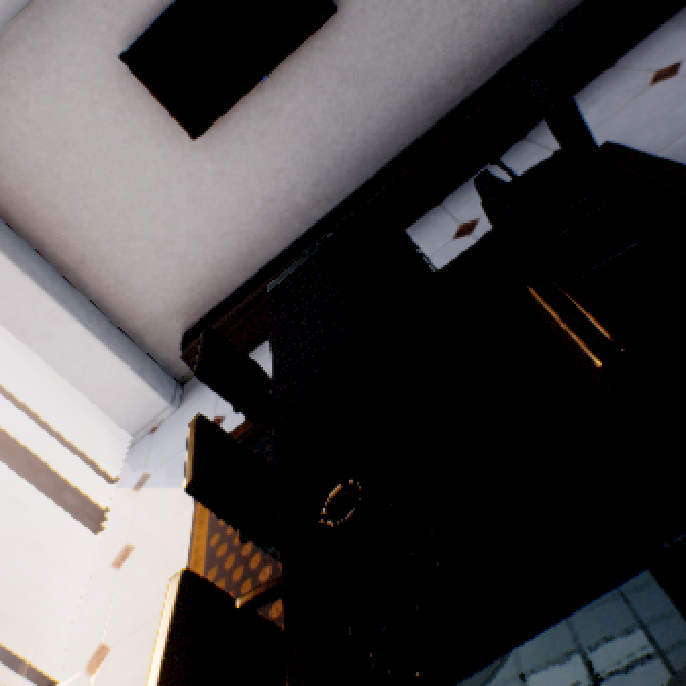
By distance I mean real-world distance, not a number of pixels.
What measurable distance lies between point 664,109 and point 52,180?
14.1 feet

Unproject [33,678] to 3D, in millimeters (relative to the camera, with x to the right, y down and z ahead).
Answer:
(-1854, 1973, 3904)

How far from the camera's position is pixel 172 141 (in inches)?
194

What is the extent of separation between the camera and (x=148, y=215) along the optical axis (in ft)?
16.9

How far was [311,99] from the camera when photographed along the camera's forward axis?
16.2 ft

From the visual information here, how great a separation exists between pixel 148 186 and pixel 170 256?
0.61 m

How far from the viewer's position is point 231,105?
4790 mm

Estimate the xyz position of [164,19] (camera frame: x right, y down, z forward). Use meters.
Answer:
(-1.31, -2.35, 4.46)

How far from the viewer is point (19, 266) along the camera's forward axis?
4819 millimetres

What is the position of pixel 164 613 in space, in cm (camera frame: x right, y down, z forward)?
(-50, 73, 182)

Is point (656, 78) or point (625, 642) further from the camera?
point (656, 78)

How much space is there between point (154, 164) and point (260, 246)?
1.08m

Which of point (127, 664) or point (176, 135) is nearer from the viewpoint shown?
point (127, 664)

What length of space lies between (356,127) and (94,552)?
12.1ft

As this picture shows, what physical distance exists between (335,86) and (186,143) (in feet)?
4.08

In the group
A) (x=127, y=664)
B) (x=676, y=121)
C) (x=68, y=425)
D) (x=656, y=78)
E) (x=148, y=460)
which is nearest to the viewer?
(x=127, y=664)

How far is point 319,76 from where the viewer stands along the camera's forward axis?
4.86 metres

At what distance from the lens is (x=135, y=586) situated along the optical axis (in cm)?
388

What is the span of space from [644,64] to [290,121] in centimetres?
247

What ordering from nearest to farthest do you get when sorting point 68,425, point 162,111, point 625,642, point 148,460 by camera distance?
point 625,642 → point 162,111 → point 148,460 → point 68,425

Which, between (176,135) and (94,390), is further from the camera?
(94,390)

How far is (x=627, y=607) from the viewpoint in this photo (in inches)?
46.3

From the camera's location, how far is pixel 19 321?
197 inches
